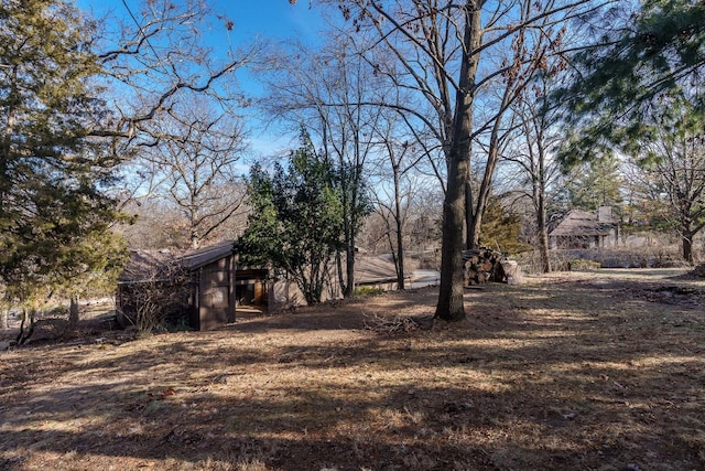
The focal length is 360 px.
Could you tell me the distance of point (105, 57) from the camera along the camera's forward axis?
866 centimetres

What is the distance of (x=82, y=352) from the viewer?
6.29 m

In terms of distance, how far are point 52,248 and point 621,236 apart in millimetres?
35050

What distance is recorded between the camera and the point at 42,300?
6.33 metres

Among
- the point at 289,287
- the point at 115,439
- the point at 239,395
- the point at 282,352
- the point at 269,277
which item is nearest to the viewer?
the point at 115,439

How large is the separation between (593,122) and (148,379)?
21.4 ft

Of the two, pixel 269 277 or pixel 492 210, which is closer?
pixel 269 277

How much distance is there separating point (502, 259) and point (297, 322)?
270 inches

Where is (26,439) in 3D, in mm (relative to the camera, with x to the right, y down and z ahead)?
(-2807, 1757, 3078)

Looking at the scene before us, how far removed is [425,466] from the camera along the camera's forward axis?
2.25 m

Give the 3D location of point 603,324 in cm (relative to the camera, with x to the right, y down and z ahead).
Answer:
(383, 136, 546)

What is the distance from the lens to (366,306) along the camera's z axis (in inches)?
319

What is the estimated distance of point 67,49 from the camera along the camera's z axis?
679 centimetres

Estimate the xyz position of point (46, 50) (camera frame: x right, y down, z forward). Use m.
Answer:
(-5.40, -3.27, 6.30)

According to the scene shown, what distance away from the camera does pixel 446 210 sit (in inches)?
226

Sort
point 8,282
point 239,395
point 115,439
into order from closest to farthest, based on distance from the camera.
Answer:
point 115,439 → point 239,395 → point 8,282

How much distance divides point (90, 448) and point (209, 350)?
8.79 feet

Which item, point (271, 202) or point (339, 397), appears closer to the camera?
point (339, 397)

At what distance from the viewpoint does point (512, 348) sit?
4504 millimetres

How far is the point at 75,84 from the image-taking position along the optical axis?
6.63m

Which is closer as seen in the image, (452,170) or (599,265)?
(452,170)

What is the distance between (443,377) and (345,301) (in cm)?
557

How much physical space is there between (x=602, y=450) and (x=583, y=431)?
233 mm
